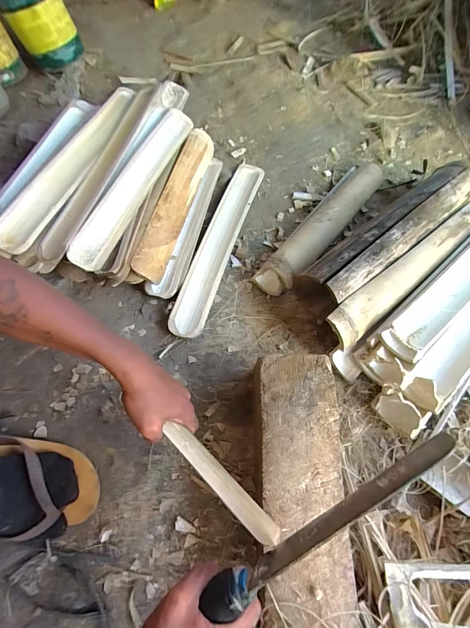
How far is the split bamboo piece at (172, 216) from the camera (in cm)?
63.3
